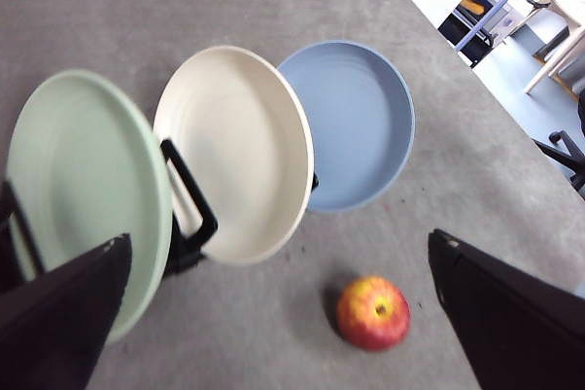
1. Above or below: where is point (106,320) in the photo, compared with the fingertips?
In the photo, point (106,320) is below the fingertips.
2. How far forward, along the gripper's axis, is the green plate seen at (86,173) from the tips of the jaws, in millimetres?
Close to 220 mm.
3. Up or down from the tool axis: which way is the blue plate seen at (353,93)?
The gripper should go down.
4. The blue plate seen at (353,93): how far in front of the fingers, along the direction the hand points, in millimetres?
Around 399 mm forward.
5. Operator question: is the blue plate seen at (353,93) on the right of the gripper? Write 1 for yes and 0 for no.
1
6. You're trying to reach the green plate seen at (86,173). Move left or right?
Hmm, left.
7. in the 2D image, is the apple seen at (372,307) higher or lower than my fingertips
The apple seen at (372,307) is lower in the 2D image.
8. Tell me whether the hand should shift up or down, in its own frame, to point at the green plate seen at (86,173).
Shift down.
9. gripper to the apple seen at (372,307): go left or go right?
That's right.
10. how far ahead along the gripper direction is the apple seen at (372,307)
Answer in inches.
About 9.9 in, forward only.
